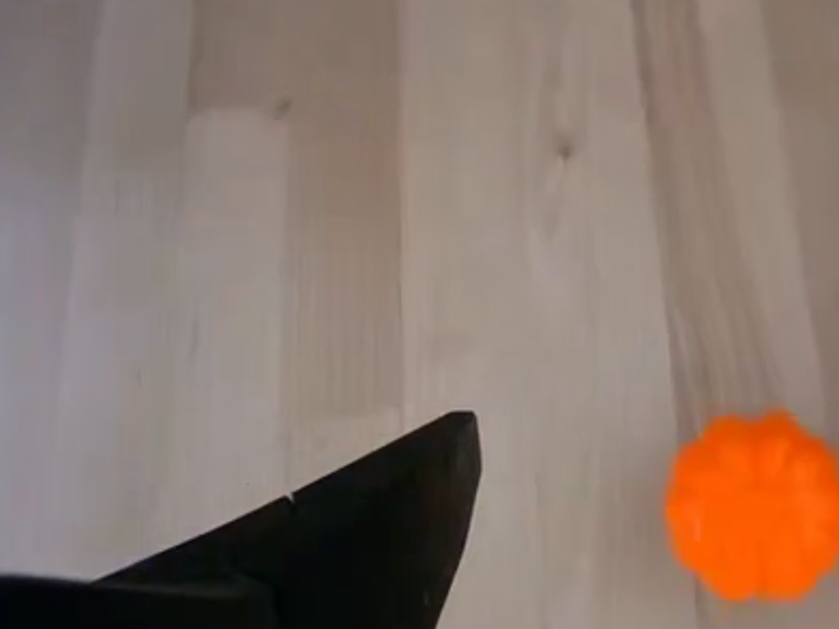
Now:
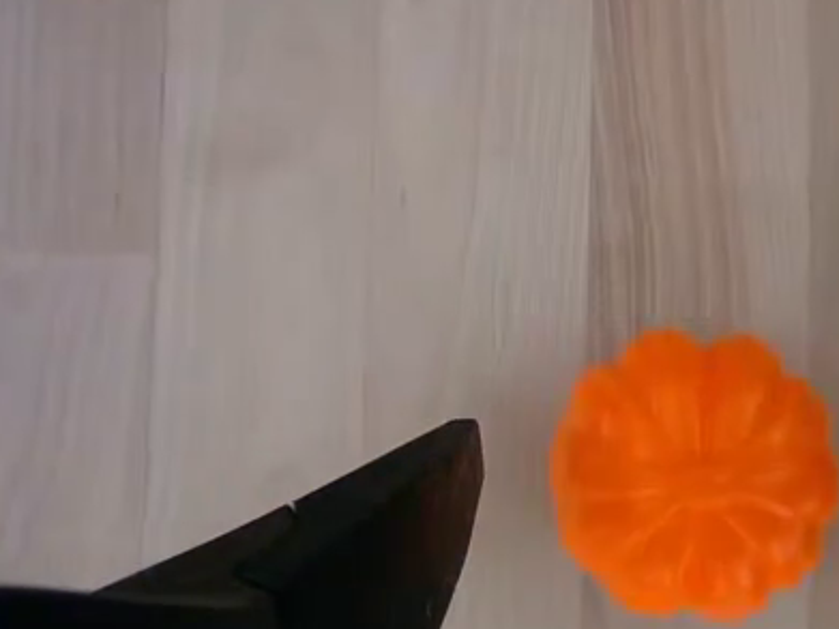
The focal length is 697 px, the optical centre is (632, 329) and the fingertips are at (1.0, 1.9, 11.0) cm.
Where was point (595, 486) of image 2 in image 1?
[691, 515]
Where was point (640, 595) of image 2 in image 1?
[726, 582]
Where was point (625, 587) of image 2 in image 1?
[717, 578]
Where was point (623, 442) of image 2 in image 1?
[706, 484]
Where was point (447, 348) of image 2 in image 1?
[589, 447]
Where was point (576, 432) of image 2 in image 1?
[677, 486]
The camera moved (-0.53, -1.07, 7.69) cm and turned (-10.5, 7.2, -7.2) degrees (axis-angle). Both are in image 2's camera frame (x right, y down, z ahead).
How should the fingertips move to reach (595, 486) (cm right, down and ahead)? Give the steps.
Same point in image 1: (691, 515)
Lens distortion: small
Corrected for the turn = (691, 515) rotated by (10.5, -7.2, 7.2) degrees = (588, 383)
Shift in y = 383 − 486 = -103 px
Pixels from centre = 383 − 329 = 54 px
Depth = (focal length × move down − pixels from centre × move ahead) ÷ shift = (697 × (-1.07) − 54 × 7.69) ÷ (-103) = (-745.79 − 415.26) ÷ (-103) = -1161.05 ÷ (-103) = 11.3 cm
Right of the camera = (x − centre x) × depth ÷ focal length = (595 − 632) × 11.3 ÷ 697 = -0.6 cm
Down from the camera = (y − centre y) × depth ÷ focal length = (486 − 329) × 11.3 ÷ 697 = 2.5 cm
From the fingertips = (right, down, depth) − fingertips = (-0.6, 2.5, 11.3) − (1.0, 1.9, 11.0) = (-1.6, 0.6, 0.3) cm
Between the fingers? yes
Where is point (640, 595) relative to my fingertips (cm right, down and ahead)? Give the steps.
Same point in image 1: (726, 582)
Lens distortion: small
Corrected for the turn = (726, 582) rotated by (10.5, -7.2, 7.2) degrees = (613, 448)
Shift in y = 448 − 595 = -147 px
Pixels from centre = 448 − 329 = 119 px
Depth = (focal length × move down − pixels from centre × move ahead) ÷ shift = (697 × (-1.07) − 119 × 7.69) ÷ (-147) = (-745.79 − 915.11) ÷ (-147) = -1660.9 ÷ (-147) = 11.3 cm
Right of the camera = (x − centre x) × depth ÷ focal length = (640 − 632) × 11.3 ÷ 697 = 0.1 cm
Down from the camera = (y − centre y) × depth ÷ focal length = (595 − 329) × 11.3 ÷ 697 = 4.3 cm
From the fingertips = (right, down, depth) − fingertips = (0.1, 4.3, 11.3) − (1.0, 1.9, 11.0) = (-0.9, 2.4, 0.3) cm
Between the fingers? no
